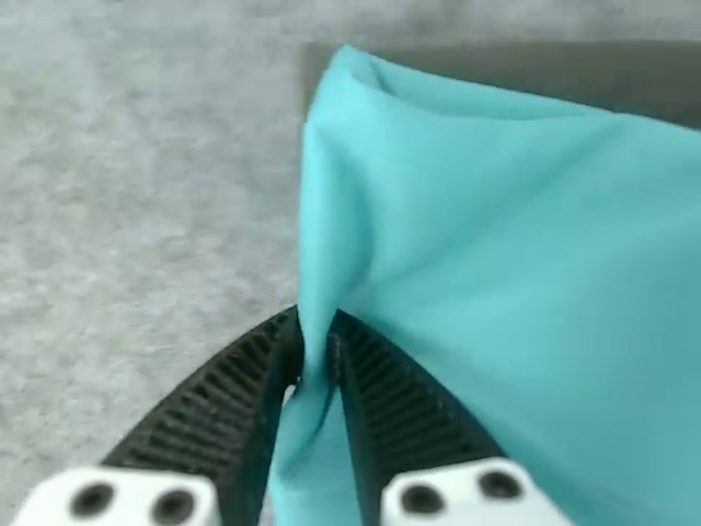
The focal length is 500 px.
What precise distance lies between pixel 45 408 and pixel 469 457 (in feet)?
0.48

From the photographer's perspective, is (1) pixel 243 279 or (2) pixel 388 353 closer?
(2) pixel 388 353

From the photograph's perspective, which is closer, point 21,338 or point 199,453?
point 199,453

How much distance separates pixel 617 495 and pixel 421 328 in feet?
0.25

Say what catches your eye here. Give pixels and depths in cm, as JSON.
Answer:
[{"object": "dark folded shirt", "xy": [526, 71], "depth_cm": 12.7}, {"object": "folded teal shirt", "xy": [493, 275], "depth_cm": 13.3}]

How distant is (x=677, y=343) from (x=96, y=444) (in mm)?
183

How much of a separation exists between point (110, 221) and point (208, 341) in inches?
1.81

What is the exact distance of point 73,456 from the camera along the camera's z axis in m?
0.17

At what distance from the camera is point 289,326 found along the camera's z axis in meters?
0.12

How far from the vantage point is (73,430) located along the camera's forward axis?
0.17 meters

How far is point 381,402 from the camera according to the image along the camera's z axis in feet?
0.33

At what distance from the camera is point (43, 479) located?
17.7 cm

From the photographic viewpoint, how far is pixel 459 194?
0.12 m

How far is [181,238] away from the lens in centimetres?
14.5

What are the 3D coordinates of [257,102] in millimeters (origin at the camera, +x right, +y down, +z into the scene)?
(-23, -40, 131)

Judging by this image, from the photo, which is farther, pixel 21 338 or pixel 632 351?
pixel 21 338

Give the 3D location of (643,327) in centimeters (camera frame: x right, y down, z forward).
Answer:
(8.0, 1.9, 13.4)

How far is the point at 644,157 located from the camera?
12.2 cm
